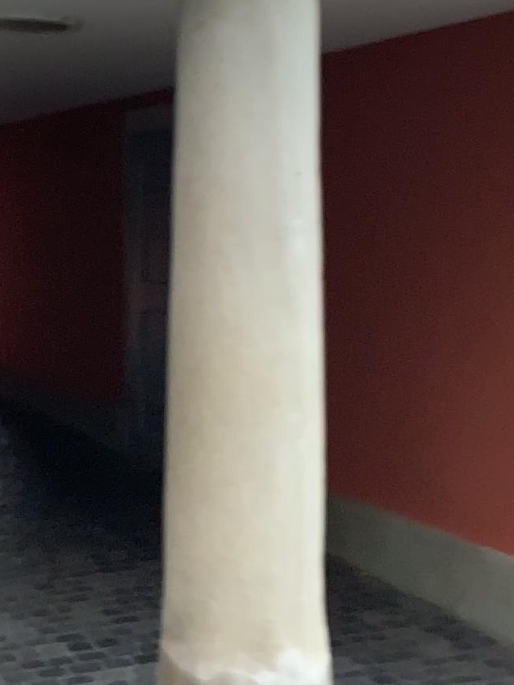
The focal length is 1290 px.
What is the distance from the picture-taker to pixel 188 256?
3.01 meters

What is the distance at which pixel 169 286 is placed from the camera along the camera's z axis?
308cm

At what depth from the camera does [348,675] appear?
4277 mm

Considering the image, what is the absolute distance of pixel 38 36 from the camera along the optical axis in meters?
4.70

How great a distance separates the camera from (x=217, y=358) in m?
3.00

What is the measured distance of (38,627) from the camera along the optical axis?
4526mm

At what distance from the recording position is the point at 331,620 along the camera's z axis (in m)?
4.85

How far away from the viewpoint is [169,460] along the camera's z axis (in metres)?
3.07
